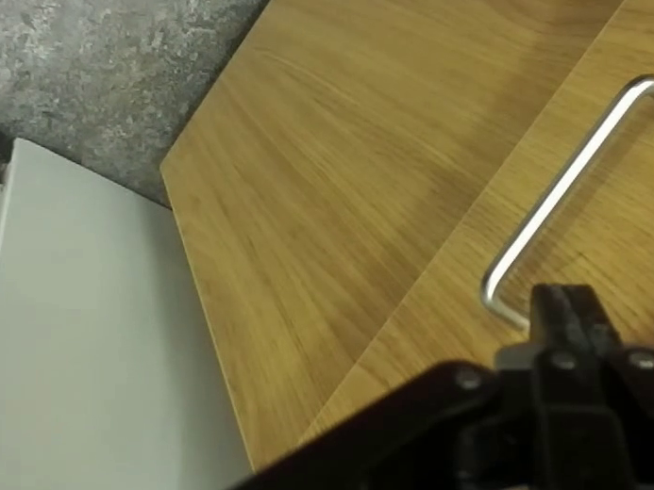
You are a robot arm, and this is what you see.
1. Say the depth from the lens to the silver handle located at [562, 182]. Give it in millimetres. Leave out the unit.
269
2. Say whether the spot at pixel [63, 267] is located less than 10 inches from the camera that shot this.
no
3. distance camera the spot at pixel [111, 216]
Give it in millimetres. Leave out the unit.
838
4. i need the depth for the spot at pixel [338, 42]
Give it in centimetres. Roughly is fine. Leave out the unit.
59
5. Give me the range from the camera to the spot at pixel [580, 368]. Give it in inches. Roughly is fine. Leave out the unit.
5
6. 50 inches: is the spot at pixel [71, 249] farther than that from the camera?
no
